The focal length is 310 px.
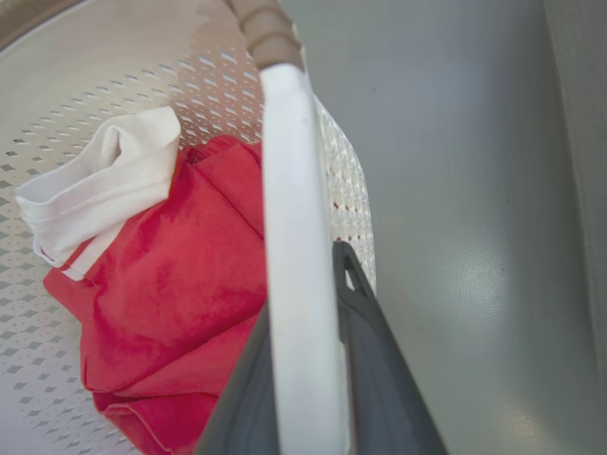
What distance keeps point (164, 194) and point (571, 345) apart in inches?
15.00

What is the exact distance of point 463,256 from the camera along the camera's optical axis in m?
0.34

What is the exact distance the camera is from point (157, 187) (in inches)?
6.17

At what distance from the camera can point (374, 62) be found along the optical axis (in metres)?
0.42

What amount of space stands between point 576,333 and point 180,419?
35.4 cm

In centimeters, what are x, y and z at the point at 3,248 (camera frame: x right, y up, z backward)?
(-20.7, -1.4, -20.6)

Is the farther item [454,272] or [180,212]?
[454,272]

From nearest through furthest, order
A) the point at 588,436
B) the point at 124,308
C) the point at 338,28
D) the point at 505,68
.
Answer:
the point at 124,308, the point at 588,436, the point at 505,68, the point at 338,28

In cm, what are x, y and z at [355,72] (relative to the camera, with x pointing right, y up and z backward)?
(7.4, 22.1, -43.5)

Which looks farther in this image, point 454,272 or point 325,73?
point 325,73

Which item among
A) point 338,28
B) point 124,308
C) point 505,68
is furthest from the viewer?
point 338,28

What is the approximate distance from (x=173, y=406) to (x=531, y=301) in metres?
0.34

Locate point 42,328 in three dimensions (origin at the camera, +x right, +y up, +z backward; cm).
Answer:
(-18.7, -7.3, -21.7)

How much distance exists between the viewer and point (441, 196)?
1.179ft

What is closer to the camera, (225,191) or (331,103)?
(225,191)

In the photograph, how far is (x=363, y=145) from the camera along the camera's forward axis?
1.339 feet

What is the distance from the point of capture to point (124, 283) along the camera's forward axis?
159 mm

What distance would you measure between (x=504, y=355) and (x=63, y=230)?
387 mm

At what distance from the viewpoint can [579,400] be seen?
280mm

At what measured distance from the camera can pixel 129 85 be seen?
15.6 cm

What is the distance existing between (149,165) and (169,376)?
0.347ft

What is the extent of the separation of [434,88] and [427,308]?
27.3 centimetres

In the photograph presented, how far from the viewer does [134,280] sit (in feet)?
0.52
